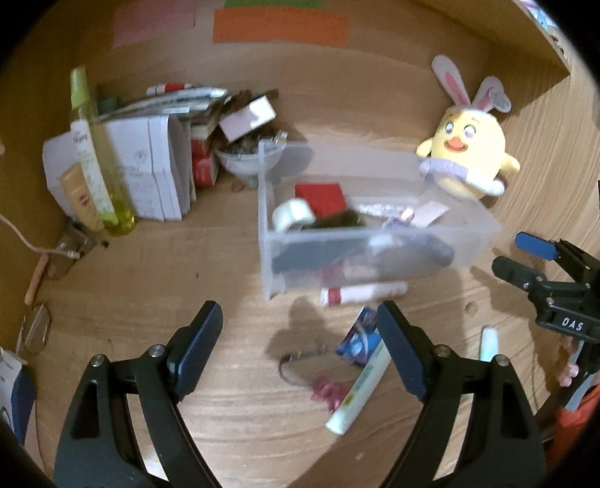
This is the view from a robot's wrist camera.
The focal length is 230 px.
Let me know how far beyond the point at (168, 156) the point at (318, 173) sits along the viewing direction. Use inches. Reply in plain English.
3.7 in, approximately.
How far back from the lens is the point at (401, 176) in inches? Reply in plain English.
Approximately 12.2 in.
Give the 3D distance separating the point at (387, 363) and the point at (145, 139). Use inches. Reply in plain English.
approx 12.0 in
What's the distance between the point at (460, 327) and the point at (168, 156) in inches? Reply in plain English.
About 13.7 in, straight-line.
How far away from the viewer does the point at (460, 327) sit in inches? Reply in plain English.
7.2 in from the camera.
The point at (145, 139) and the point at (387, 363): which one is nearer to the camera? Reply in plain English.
The closer one is the point at (387, 363).
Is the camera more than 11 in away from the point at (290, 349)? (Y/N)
N
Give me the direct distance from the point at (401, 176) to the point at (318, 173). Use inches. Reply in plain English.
My estimate is 5.0 in.
